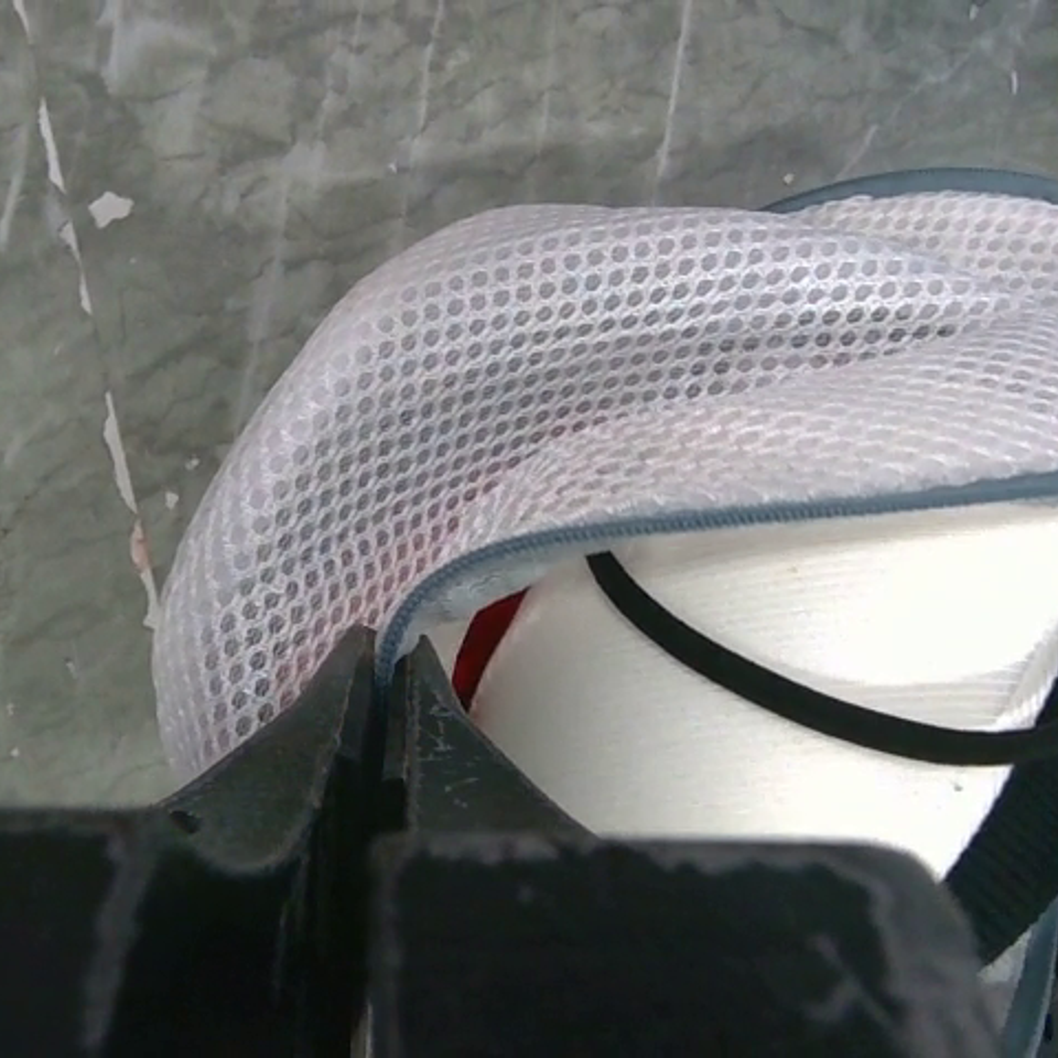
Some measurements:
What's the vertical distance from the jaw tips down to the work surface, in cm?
7.0 cm
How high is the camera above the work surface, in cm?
20.3 cm
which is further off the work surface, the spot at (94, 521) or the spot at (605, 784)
the spot at (605, 784)
